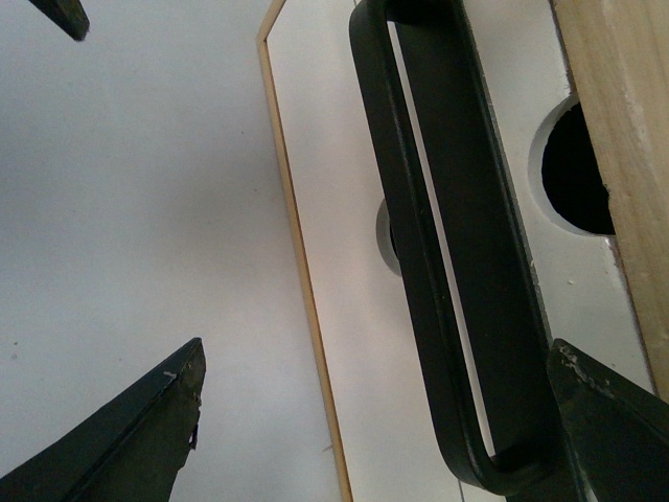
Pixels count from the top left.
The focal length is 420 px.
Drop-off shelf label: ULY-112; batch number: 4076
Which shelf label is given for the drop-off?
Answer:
ULY-112
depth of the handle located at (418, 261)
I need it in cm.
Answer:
12.3
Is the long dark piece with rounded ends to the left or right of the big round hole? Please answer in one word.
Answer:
Left
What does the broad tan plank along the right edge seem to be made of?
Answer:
It seems to be made of wood.
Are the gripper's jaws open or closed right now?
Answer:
They are open.
